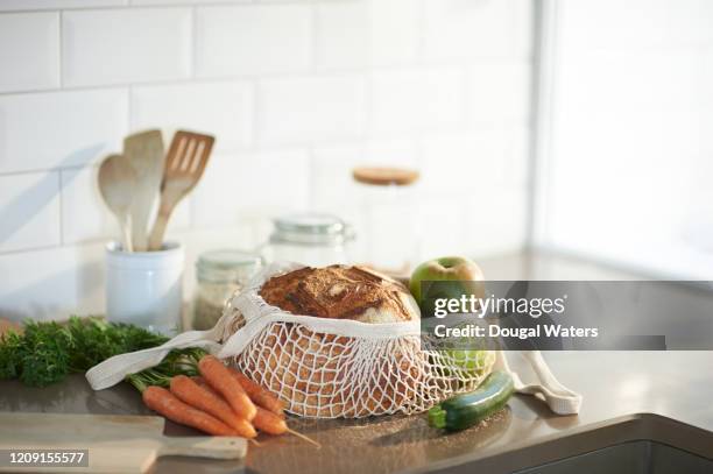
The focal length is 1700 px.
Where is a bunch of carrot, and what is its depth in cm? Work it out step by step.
Position in the image: (218, 402)
Opposite edges: (129, 379), (313, 441)
Size in pixels = sqrt((313 - 129)**2 + (441 - 379)**2) = 194 px
Real size ~ 23.1 cm
Distance = focal length * real size / size in pixels = 1700 * 23.1 / 194 = 202.4 cm
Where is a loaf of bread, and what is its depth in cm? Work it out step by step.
Position in the image: (337, 356)
Opposite edges: (267, 331), (423, 361)
Size in pixels = sqrt((423 - 267)**2 + (361 - 331)**2) = 159 px
Real size ~ 19.2 cm
Distance = focal length * real size / size in pixels = 1700 * 19.2 / 159 = 205.3 cm
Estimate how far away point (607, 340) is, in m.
2.38
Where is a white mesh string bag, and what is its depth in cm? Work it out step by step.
Position in the image: (338, 360)
Opposite edges: (93, 367), (579, 395)
Size in pixels = sqrt((579 - 93)**2 + (395 - 367)**2) = 487 px
Real size ~ 58.7 cm
Distance = focal length * real size / size in pixels = 1700 * 58.7 / 487 = 204.9 cm
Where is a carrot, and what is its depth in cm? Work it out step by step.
Position in the image: (263, 418)
Opposite edges: (191, 377), (318, 447)
Size in pixels = sqrt((318 - 191)**2 + (447 - 377)**2) = 145 px
Real size ~ 17.0 cm
Distance = focal length * real size / size in pixels = 1700 * 17.0 / 145 = 199.3 cm
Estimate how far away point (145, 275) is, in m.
2.29
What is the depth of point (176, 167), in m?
2.35
